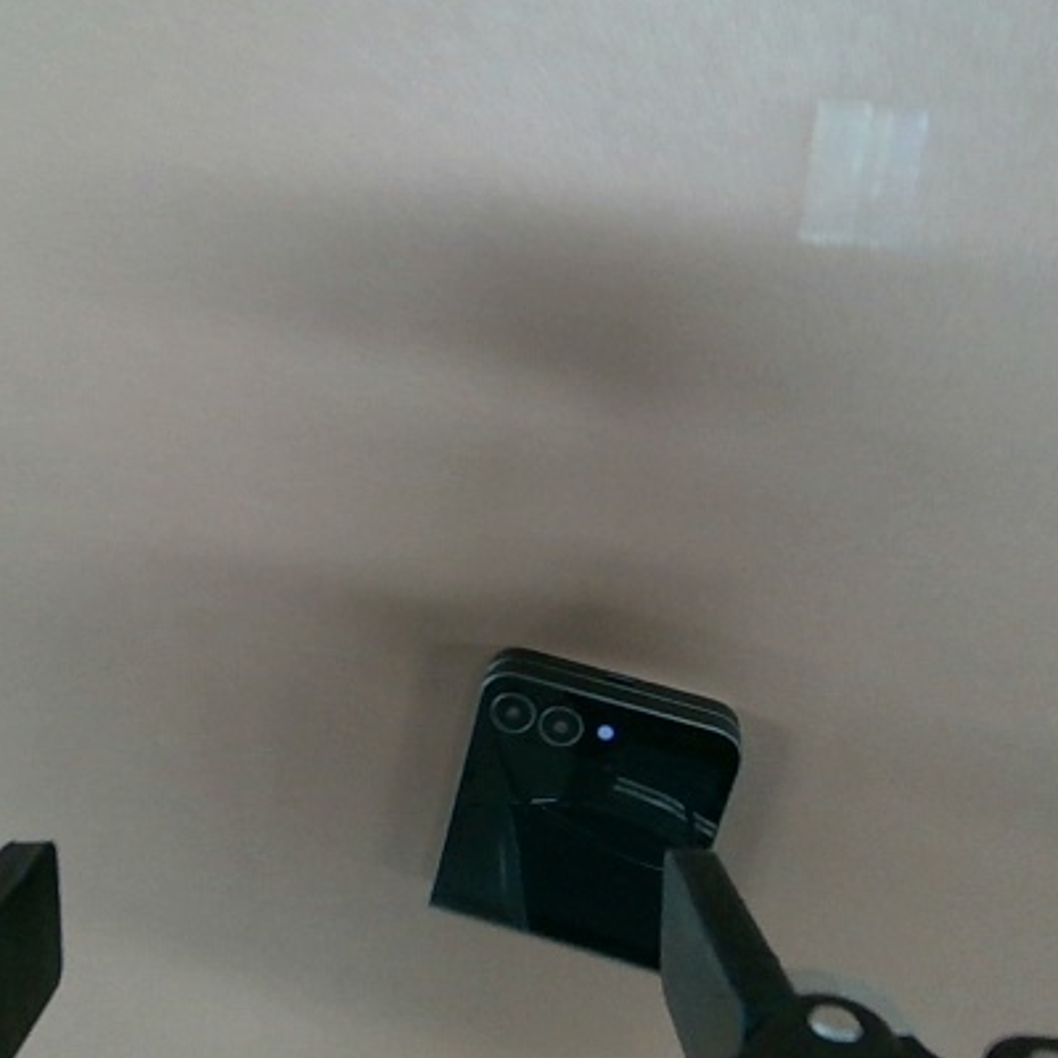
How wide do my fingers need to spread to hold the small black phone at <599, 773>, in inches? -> Roughly 2.8 in.
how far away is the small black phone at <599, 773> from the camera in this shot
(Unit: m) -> Roughly 0.276 m.
